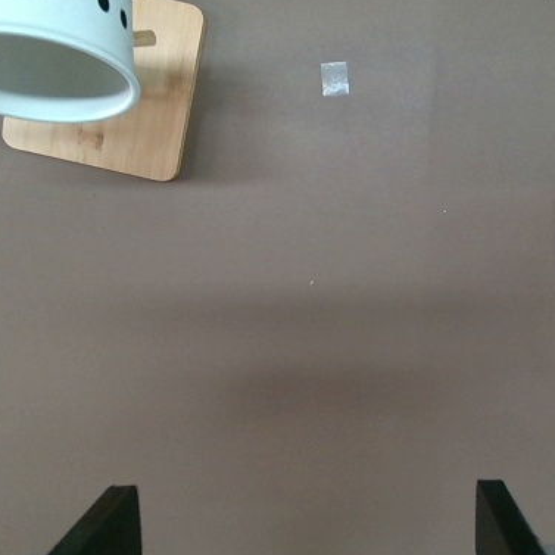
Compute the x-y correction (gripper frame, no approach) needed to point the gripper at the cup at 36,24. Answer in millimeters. To line the gripper up with the cup at 36,24 in its own frame, it should move 120 mm to the left and 162 mm up.
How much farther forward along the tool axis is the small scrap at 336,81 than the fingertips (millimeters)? I'd say 385 mm.
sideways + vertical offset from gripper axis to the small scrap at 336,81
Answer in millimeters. Move the gripper 1 mm to the left and 214 mm up.
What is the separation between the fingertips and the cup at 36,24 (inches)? 8.6 in in a straight line.
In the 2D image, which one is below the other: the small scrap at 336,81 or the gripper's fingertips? The gripper's fingertips appear below the small scrap at 336,81 in the 2D image.
